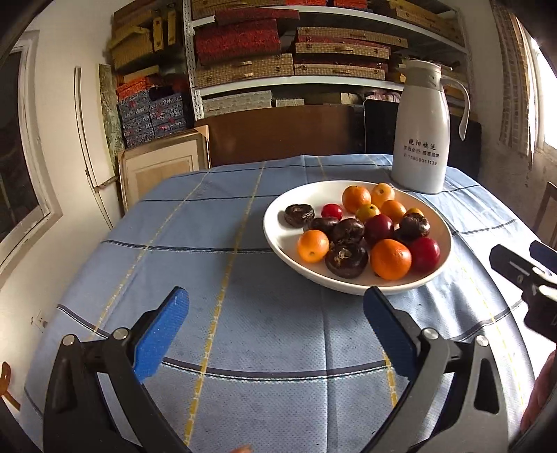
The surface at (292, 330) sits 18 cm from the camera.
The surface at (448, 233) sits 21 cm from the camera.
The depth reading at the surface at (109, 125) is 97 cm.
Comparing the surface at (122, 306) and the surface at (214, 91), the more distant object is the surface at (214, 91).
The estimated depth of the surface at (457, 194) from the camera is 37 cm.
